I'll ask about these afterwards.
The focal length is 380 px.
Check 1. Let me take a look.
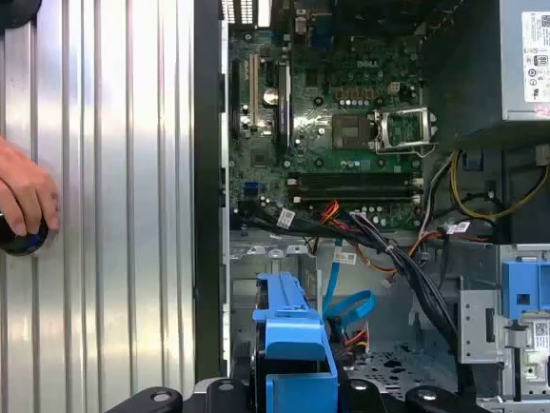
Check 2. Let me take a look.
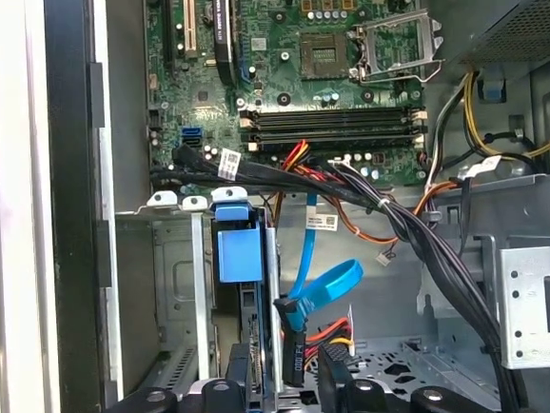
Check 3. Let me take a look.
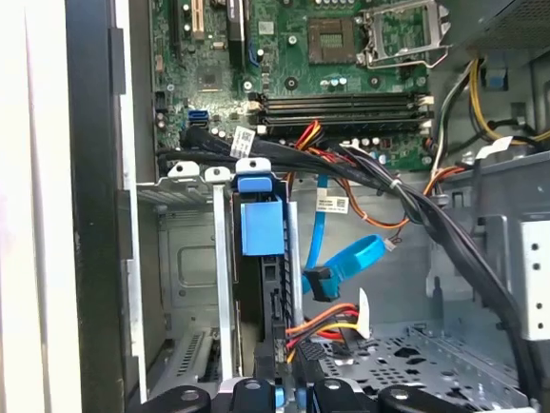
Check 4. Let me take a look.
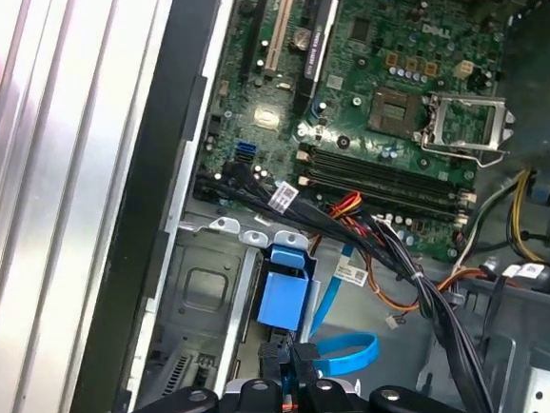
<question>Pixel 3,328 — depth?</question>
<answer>Its depth is about 328mm.</answer>
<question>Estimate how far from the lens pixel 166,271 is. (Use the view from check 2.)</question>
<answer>338mm, roughly.</answer>
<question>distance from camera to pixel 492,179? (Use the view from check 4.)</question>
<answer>It's about 359mm away.</answer>
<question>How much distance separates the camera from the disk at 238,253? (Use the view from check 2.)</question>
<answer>It's roughly 191mm from the lens.</answer>
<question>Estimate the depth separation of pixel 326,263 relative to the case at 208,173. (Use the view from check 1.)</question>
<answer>That's about 174mm.</answer>
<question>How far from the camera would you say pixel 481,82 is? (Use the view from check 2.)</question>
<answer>It's 358mm away.</answer>
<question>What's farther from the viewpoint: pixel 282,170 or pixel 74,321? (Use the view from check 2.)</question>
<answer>It would be pixel 282,170.</answer>
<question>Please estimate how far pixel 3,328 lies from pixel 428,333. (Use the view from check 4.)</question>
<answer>391mm</answer>
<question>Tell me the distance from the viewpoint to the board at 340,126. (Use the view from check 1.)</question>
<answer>I'd estimate 463mm.</answer>
